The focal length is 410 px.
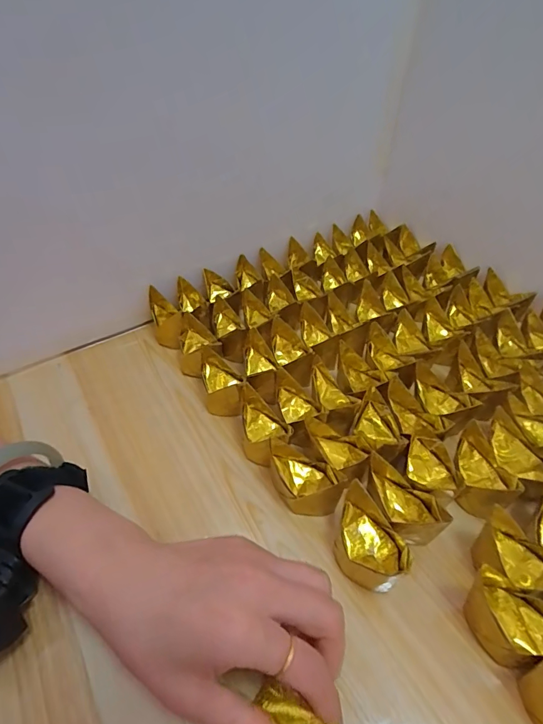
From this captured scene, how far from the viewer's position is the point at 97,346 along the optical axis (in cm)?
41.4

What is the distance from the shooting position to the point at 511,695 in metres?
0.211

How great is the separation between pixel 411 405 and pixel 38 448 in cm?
27.0

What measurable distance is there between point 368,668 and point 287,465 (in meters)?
0.120

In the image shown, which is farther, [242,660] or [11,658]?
[11,658]

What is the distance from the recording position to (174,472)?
1.002 ft

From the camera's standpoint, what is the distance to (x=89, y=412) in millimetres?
352

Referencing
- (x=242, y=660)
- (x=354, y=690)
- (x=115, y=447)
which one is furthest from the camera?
(x=115, y=447)

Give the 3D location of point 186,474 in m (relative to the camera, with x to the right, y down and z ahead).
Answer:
(-0.064, 0.085, 0.306)

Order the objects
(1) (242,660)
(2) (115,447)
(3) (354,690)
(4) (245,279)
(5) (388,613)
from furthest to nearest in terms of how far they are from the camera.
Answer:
(4) (245,279) → (2) (115,447) → (5) (388,613) → (3) (354,690) → (1) (242,660)

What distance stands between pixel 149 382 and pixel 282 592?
0.780 feet

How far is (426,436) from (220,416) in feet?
0.540

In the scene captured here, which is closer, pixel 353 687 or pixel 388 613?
pixel 353 687

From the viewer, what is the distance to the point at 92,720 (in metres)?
0.204

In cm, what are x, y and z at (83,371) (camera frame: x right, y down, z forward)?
(-18.1, 0.9, 39.1)

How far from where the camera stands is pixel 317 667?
187mm

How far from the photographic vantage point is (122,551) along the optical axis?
0.713 ft

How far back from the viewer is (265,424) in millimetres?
314

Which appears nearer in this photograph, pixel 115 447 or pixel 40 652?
pixel 40 652

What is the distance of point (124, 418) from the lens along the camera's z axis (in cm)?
34.8

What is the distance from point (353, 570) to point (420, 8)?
0.514 m

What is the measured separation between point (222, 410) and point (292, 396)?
59 mm

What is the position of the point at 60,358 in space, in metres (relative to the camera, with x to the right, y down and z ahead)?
(-0.206, -0.003, 0.398)
